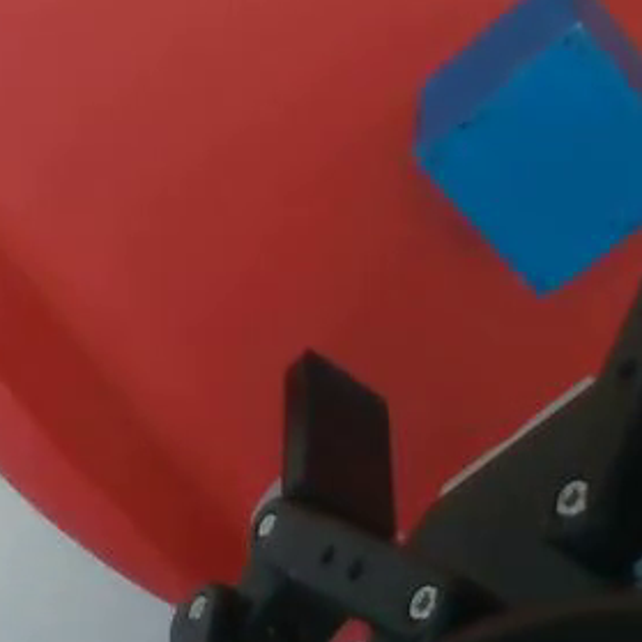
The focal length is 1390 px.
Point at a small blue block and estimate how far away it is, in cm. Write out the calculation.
Position in the image: (553, 134)
Opposite edges: (474, 39), (630, 233)
Size in the image = √((630 - 474)² + (233 - 39)²) = 249 px
Physical size ≈ 6.4 cm
Depth = focal length × physical size / size in the image = 1390 × 6.4 / 249 = 35.7 cm
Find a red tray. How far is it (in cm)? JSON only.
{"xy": [102, 88], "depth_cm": 38.1}
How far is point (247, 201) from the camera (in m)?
0.39
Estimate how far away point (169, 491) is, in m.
0.44
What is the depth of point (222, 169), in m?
0.39
